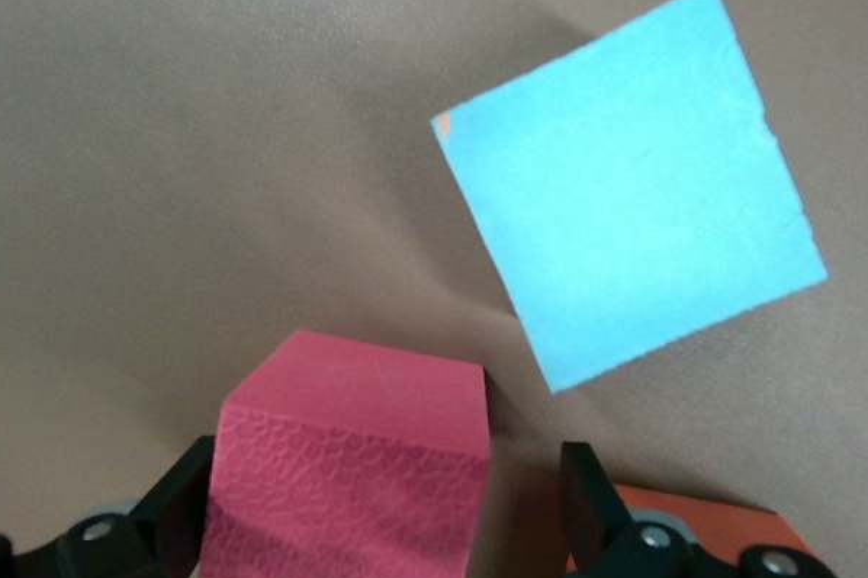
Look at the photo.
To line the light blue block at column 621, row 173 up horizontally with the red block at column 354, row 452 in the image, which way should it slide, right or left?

Left

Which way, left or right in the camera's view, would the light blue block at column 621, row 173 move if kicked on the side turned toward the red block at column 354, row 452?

Right

